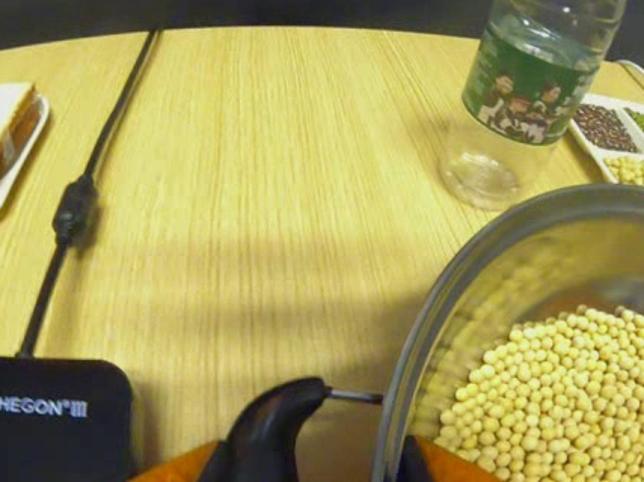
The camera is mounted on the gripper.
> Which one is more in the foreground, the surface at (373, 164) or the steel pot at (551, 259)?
the steel pot at (551, 259)
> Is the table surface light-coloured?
Yes, it is.
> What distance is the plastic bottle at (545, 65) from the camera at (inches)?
7.7 inches
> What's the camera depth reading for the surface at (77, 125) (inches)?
11.9 inches
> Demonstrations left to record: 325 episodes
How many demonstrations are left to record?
There are 325 episodes left to record.
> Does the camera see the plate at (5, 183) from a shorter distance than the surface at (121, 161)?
yes
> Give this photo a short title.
Tabletop with a pot of beans
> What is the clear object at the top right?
A bottle with a green label
